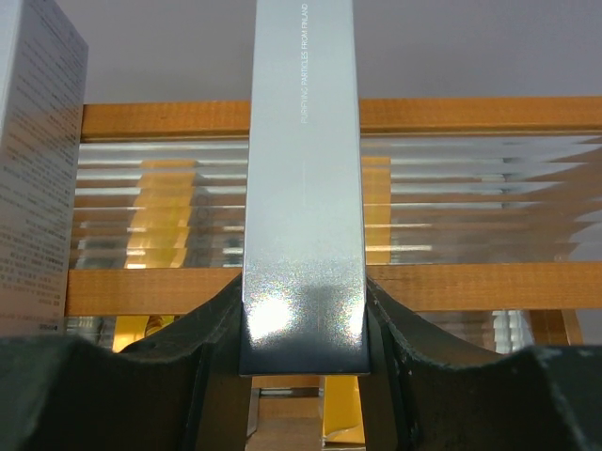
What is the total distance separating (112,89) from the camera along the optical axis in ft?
1.149

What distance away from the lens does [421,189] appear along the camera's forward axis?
7.07 inches

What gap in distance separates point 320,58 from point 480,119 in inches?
3.63

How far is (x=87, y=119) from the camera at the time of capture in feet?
0.586

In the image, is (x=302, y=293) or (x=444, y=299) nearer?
(x=302, y=293)

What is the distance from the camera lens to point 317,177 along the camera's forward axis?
4.73 inches

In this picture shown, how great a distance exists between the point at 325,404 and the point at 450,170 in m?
0.150

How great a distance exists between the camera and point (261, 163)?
122 mm

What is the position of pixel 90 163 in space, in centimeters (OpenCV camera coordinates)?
(-10.5, -3.3, 17.7)

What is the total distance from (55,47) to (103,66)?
197 millimetres

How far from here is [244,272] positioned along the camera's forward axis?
0.110 m

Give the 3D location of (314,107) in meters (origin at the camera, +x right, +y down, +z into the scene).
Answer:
(0.002, -0.043, 0.128)

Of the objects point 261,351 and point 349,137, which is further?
point 349,137

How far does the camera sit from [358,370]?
0.103 metres

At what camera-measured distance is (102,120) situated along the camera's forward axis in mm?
179

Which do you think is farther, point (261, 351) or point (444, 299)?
point (444, 299)

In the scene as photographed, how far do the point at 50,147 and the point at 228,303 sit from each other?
0.361 feet
